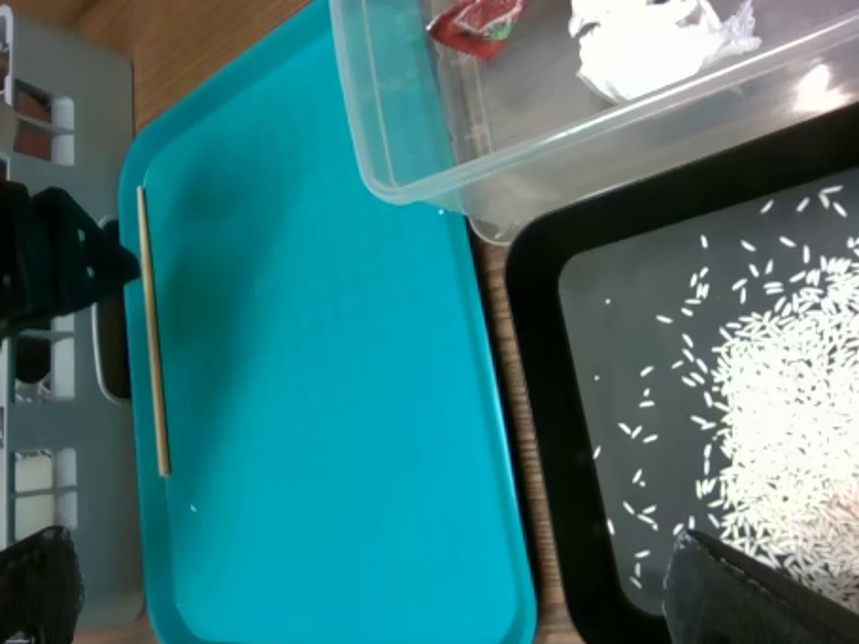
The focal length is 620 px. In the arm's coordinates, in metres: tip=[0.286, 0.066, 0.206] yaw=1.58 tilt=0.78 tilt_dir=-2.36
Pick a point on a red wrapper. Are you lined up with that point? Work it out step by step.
Red wrapper: at (478, 38)
Spot straight below the gripper: (647, 459)
Error right in the image ≈ -0.067 m
Error up in the image ≈ 0.206 m
Image right, in the arm's axes = (cos(yaw), sin(yaw)) = (cos(1.58), sin(1.58)) = (-0.009, 1.000)
Image up, in the arm's axes = (-sin(yaw), cos(yaw)) = (-1.000, -0.009)
Move = error right * image right + error up * image up = -0.067 * (-0.009, 1.000) + 0.206 * (-1.000, -0.009) = (-0.205, -0.069) m
New position = tip + move = (0.286, 0.066) + (-0.205, -0.069) = (0.081, -0.003) m
Length of the move = sqrt((-0.205)^2 + (-0.069)^2) = 0.216 m
Lined up (within 0.02 m)? 0.216 >= 0.02, so no
